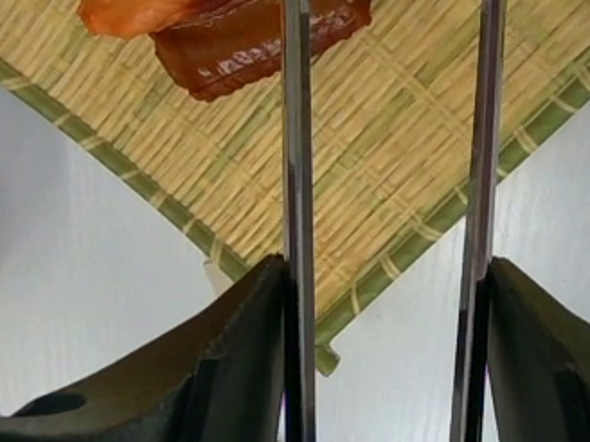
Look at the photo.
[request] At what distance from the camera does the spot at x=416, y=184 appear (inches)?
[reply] 10.0 inches.
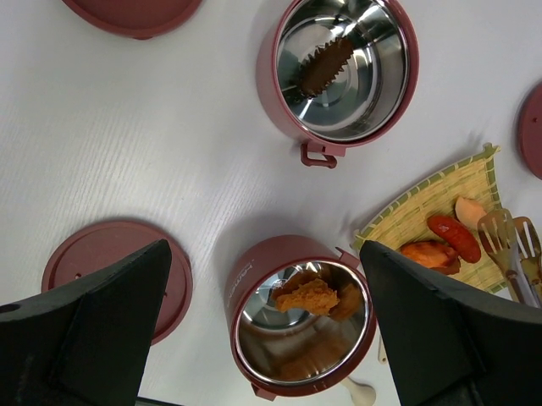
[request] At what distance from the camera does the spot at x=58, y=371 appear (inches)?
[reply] 2.8 inches.
